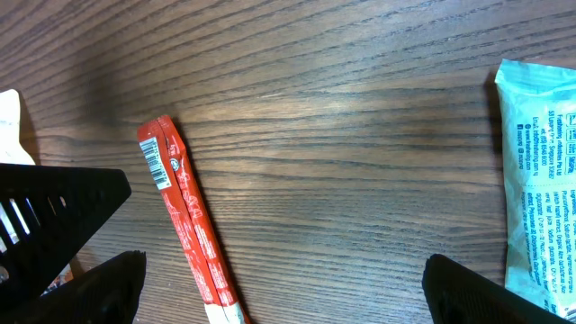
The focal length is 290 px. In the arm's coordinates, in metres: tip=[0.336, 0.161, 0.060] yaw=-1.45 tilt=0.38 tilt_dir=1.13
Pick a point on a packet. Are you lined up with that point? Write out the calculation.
Packet: at (536, 86)
Where the gripper would land: (326, 198)
Error right in the image ≈ 0.077 m
Error up in the image ≈ 0.058 m
Image right, in the arm's axes = (cos(yaw), sin(yaw)) = (cos(-1.45), sin(-1.45)) = (0.121, -0.993)
Image up, in the arm's axes = (-sin(yaw), cos(yaw)) = (0.993, 0.121)
Move = error right * image right + error up * image up = 0.077 * (0.121, -0.993) + 0.058 * (0.993, 0.121) = (0.067, -0.069) m
Target = tip + move = (0.336, 0.161) + (0.067, -0.069) = (0.403, 0.092) m
Distance to move = sqrt(0.067^2 + (-0.069)^2) = 0.096 m
Lined up (within 0.02 m)? 0.096 >= 0.02, so no
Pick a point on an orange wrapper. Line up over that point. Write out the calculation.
Orange wrapper: at (163, 147)
Where the gripper would land: (326, 198)
Error right in the image ≈ -0.099 m
Error up in the image ≈ 0.023 m
Image right, in the arm's axes = (cos(yaw), sin(yaw)) = (cos(-1.45), sin(-1.45)) = (0.121, -0.993)
Image up, in the arm's axes = (-sin(yaw), cos(yaw)) = (0.993, 0.121)
Move = error right * image right + error up * image up = -0.099 * (0.121, -0.993) + 0.023 * (0.993, 0.121) = (0.011, 0.101) m
Target = tip + move = (0.336, 0.161) + (0.011, 0.101) = (0.347, 0.262) m
Distance to move = sqrt(0.011^2 + 0.101^2) = 0.102 m
Already lined up (within 0.02 m)? 0.102 >= 0.02, so no
